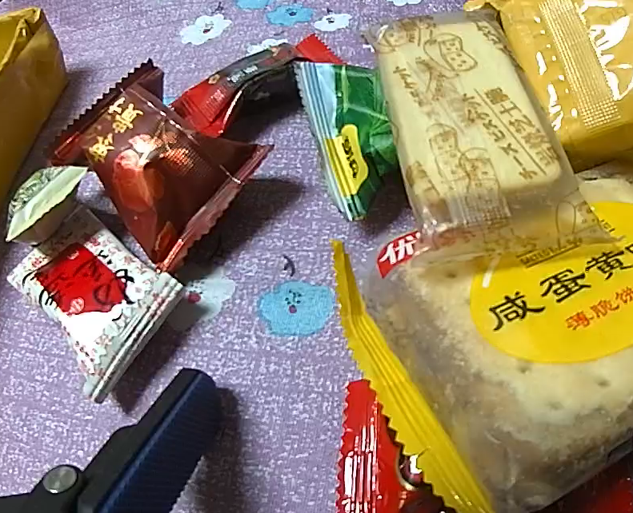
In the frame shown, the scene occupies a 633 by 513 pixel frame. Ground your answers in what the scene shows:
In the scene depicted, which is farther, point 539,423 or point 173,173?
point 173,173

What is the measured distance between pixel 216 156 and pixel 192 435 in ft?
0.249

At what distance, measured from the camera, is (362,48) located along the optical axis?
0.188 meters

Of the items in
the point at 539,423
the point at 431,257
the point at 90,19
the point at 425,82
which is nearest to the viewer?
the point at 539,423

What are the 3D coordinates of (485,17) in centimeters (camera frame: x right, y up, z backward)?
(4.7, 7.2, -12.8)

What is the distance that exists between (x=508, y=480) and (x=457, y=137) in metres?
0.074

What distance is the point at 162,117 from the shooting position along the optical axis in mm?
136

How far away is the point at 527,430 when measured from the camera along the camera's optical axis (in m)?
0.072

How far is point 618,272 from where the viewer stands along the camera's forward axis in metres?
0.085

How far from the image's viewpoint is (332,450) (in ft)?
0.351

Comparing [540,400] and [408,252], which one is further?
[408,252]

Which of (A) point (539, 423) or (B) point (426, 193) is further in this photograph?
(B) point (426, 193)

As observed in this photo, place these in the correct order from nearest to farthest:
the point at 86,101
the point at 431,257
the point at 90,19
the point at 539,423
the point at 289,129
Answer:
the point at 539,423
the point at 431,257
the point at 289,129
the point at 86,101
the point at 90,19

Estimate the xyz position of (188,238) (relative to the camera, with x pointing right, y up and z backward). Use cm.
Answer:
(-3.6, 0.5, -13.4)

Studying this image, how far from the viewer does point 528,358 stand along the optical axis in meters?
0.079

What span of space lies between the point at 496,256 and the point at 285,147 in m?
0.091

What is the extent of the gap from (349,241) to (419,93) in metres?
0.045

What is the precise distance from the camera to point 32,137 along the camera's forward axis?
0.633 feet

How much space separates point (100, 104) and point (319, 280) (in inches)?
3.81

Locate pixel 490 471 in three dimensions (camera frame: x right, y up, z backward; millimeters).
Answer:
(27, -36, -71)

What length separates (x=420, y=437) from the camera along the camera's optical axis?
78 mm

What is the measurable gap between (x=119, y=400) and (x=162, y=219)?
0.166 feet

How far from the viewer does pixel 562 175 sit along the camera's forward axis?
0.096 metres
